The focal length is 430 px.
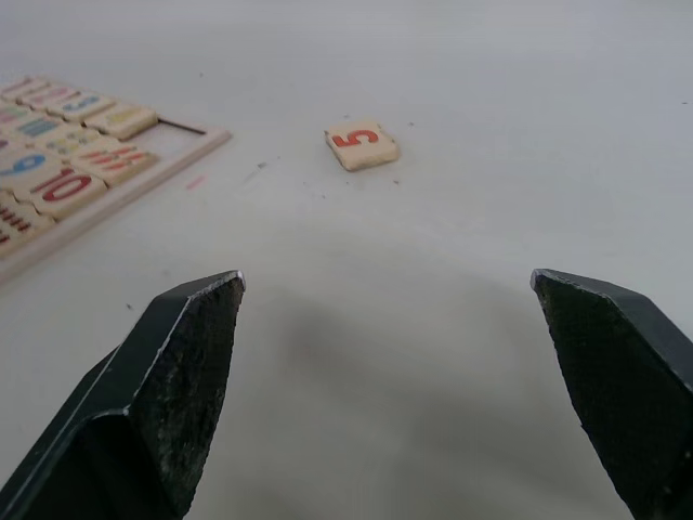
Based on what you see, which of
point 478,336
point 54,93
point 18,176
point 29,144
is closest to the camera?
point 478,336

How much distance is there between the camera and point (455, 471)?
0.092 meters

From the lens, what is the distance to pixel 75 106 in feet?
0.821

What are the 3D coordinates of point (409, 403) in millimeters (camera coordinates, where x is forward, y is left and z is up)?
(107, -16, -37)

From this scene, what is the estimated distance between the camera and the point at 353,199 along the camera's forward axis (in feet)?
0.567

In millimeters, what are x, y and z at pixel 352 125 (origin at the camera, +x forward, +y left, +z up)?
(208, -3, 66)

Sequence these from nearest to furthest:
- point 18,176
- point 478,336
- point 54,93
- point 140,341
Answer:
point 140,341
point 478,336
point 18,176
point 54,93

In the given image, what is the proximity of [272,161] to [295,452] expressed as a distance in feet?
0.453

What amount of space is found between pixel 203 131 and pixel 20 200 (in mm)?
88

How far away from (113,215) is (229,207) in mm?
50

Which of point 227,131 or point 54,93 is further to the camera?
point 54,93

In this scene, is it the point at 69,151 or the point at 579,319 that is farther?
the point at 69,151

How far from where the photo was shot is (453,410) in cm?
10.3

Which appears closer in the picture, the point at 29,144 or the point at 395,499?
the point at 395,499

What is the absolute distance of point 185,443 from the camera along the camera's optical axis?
0.221 feet

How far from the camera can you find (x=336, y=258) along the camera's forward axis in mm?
148

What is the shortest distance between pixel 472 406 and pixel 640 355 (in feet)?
0.147

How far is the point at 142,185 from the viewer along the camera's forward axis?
0.623 ft

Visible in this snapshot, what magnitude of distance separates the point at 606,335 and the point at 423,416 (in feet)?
0.156

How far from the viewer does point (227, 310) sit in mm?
91

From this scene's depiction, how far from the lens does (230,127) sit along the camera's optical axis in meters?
0.227

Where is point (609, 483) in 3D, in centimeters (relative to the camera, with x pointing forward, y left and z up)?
(7.9, -5.0, -4.2)
